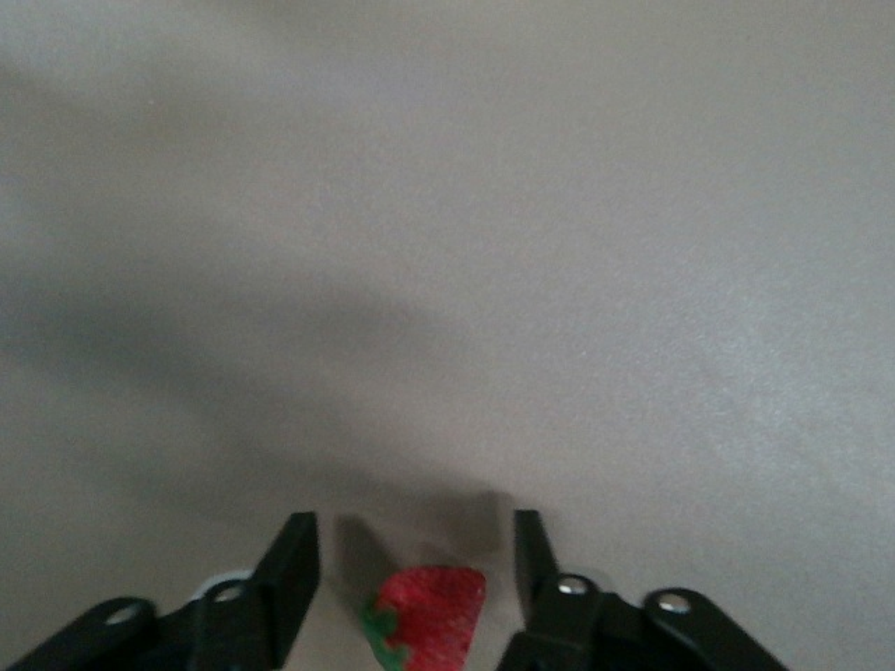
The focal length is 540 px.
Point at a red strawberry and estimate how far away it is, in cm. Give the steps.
Location: (421, 618)
Opposite edges: (364, 618), (477, 618)
Size in pixels = 477 - 364 = 113 px
Actual size: about 3.2 cm
Depth = focal length * actual size / size in pixels = 540 * 3.2 / 113 = 15.3 cm
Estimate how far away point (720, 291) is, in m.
0.164
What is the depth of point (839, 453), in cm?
16.1
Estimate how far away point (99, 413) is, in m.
0.175
